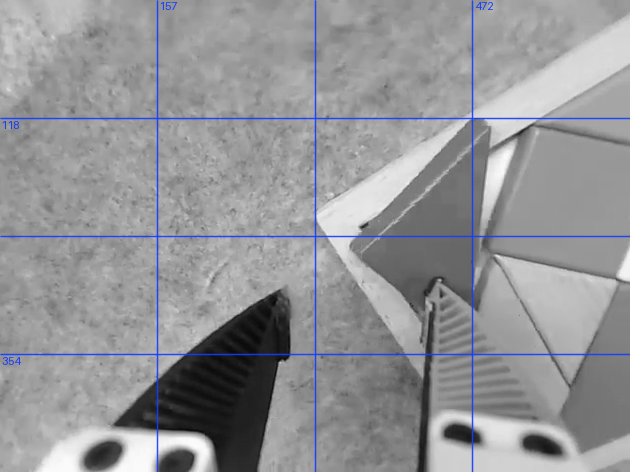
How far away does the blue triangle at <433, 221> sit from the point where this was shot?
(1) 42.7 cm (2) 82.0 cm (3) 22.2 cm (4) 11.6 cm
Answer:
4
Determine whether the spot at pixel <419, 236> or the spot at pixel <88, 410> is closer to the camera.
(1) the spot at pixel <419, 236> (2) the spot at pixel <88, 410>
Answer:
1
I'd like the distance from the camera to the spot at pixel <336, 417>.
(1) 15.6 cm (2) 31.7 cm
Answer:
1
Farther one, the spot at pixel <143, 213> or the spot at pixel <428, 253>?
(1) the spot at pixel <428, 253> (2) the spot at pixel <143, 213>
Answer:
2
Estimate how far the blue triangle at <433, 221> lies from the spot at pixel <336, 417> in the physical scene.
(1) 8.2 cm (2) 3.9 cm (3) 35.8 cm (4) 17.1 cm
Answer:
1
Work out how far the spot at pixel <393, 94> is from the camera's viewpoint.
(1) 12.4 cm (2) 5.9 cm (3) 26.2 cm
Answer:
1
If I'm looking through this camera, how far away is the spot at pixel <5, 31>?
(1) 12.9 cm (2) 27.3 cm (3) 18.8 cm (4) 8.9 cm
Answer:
1
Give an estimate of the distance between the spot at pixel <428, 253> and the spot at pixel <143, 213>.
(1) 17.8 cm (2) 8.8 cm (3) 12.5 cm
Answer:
2
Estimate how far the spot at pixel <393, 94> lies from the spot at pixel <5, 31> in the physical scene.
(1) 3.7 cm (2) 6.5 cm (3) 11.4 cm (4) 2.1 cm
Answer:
3
